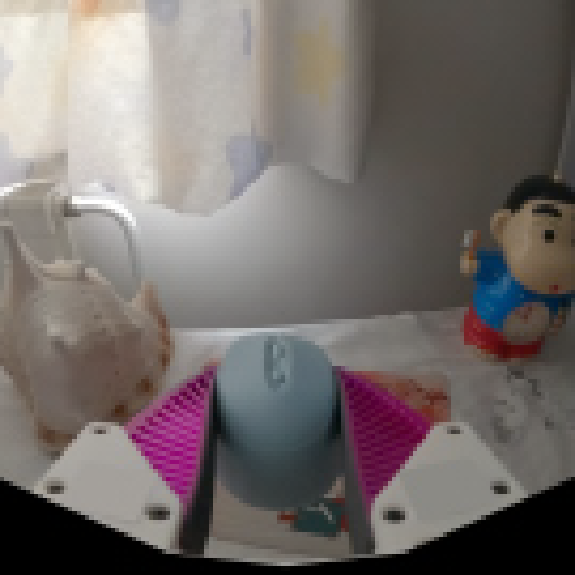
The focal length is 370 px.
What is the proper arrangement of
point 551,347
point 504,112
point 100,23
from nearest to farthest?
point 100,23 < point 551,347 < point 504,112

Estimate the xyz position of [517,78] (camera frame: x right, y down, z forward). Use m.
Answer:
(0.401, -0.338, 0.472)

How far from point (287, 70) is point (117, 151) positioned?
0.26 m

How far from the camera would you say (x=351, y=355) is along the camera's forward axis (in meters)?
0.41

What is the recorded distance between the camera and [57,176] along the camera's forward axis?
1.652 feet

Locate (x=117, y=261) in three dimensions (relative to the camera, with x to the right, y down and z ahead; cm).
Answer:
(-29.8, -3.7, 60.6)

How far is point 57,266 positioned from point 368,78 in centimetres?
42.1

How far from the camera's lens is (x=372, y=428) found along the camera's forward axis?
4.35 inches

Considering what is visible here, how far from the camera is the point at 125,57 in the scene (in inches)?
14.21

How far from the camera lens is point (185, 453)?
0.10 meters

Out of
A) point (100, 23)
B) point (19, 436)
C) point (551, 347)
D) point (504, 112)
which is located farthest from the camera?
point (504, 112)

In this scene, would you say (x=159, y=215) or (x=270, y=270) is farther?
(x=270, y=270)

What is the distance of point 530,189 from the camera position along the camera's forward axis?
32.2 cm

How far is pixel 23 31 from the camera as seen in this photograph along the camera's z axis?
0.35m

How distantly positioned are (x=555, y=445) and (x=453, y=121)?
1.630ft

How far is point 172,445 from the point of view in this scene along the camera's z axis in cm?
9.9

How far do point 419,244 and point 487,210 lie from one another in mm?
154

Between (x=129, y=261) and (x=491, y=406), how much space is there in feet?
1.90

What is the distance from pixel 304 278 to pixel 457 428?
22.56 inches

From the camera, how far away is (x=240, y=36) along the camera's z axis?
350mm

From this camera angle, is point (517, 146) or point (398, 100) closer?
point (398, 100)

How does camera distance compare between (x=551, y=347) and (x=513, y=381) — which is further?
(x=551, y=347)

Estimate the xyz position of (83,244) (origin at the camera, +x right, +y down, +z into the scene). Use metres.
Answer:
(-0.362, -0.064, 0.588)
